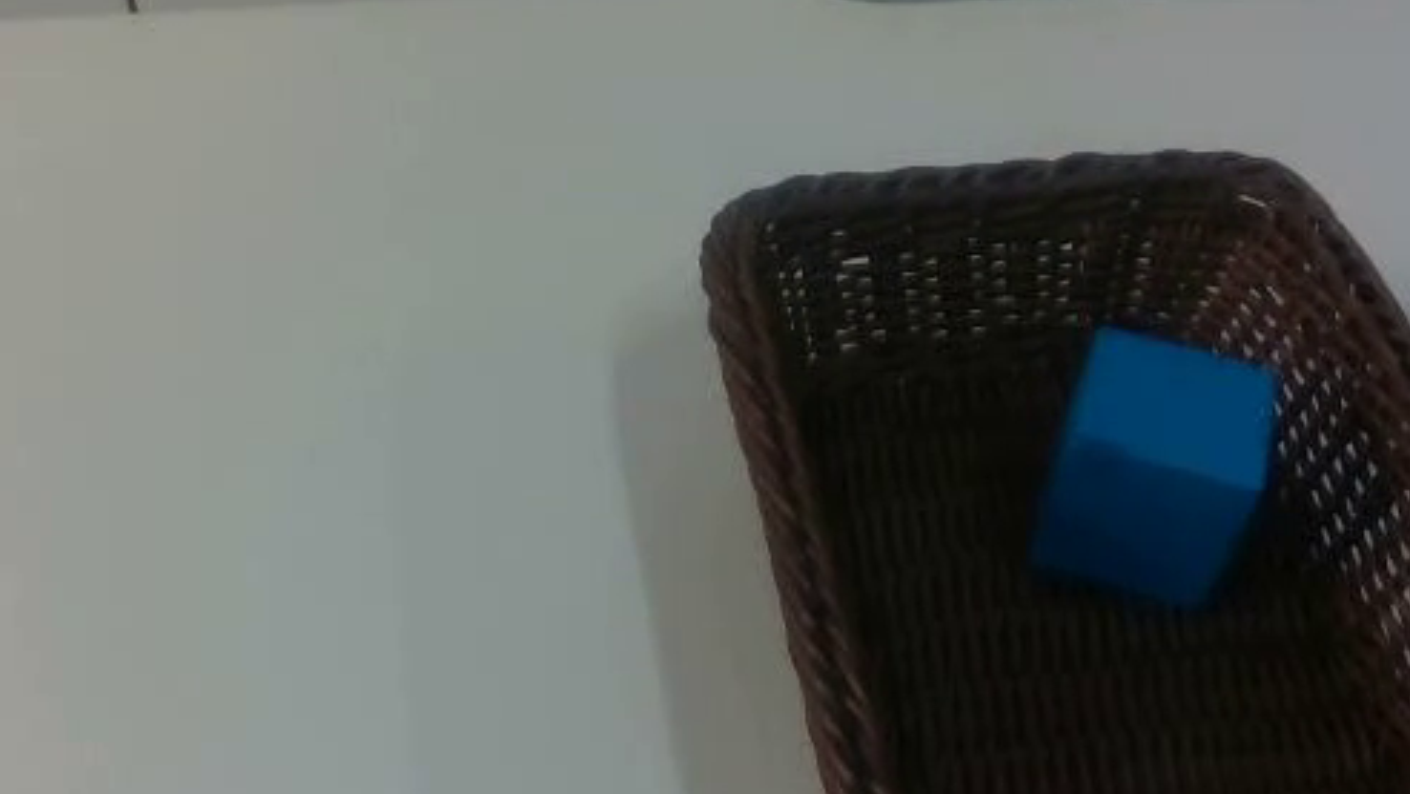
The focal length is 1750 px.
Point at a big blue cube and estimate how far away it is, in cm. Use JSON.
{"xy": [1153, 462], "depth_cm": 46.2}
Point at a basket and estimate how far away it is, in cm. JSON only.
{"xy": [821, 695], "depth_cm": 41.2}
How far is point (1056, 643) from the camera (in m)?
0.50
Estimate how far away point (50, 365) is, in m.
0.60
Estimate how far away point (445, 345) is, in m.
0.60
